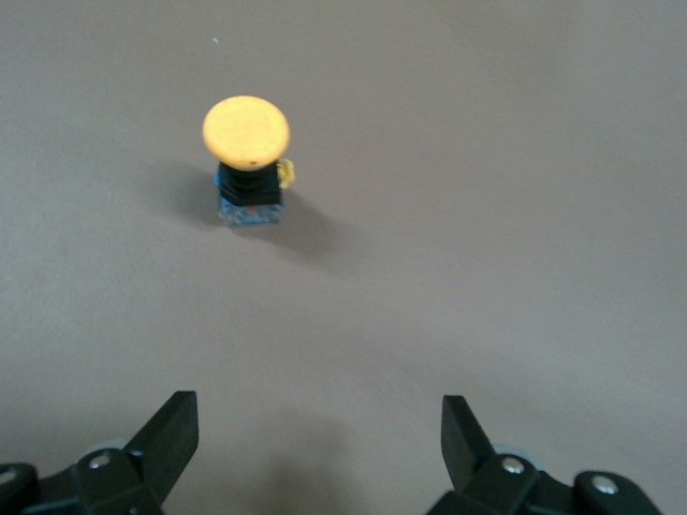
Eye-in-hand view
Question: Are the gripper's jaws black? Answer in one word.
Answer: Yes

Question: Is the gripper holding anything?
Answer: No, there is nothing between its jaws.

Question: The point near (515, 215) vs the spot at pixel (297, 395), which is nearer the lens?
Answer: The spot at pixel (297, 395).

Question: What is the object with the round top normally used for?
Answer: Pressing to trigger something

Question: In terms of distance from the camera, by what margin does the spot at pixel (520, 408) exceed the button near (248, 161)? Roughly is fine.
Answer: About 6 centimetres.

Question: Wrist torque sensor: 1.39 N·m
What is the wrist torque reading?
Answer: The wrist torque sensor reads 1.39 N·m.

